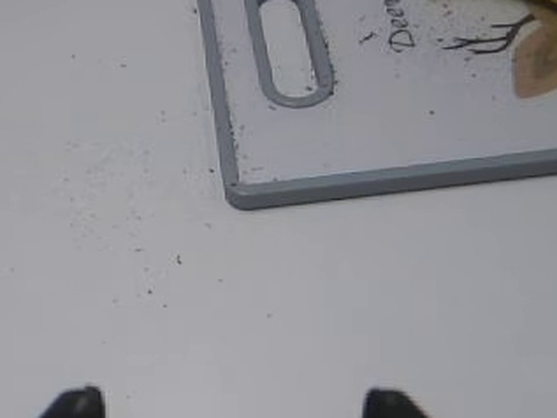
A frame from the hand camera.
Query: Check whether the point at 173,410 lies at a greater depth than the point at 55,34. Write 1 for yes and 0 for no.
Result: 0
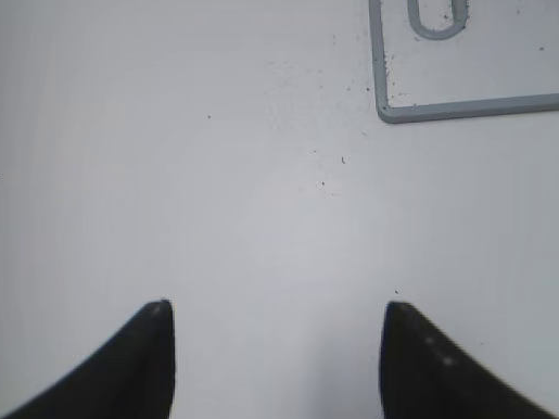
Query: Check whether the point at 496,382 lies at a greater depth than the point at 517,230. Write 1 for yes and 0 for no.
Result: 0
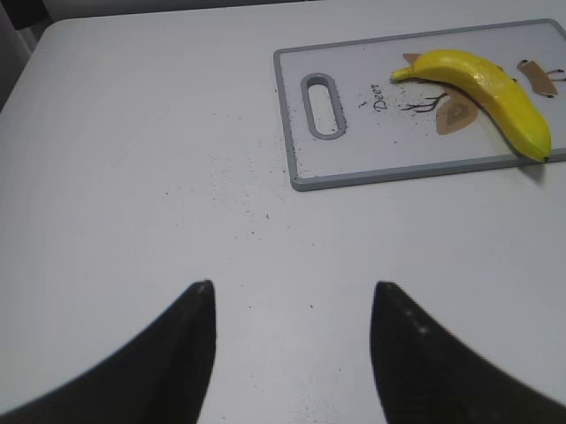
Query: Check whether the point at 233,223 lies at a greater depth than the point at 395,334. Write 1 for yes and 0 for no.
Result: 1
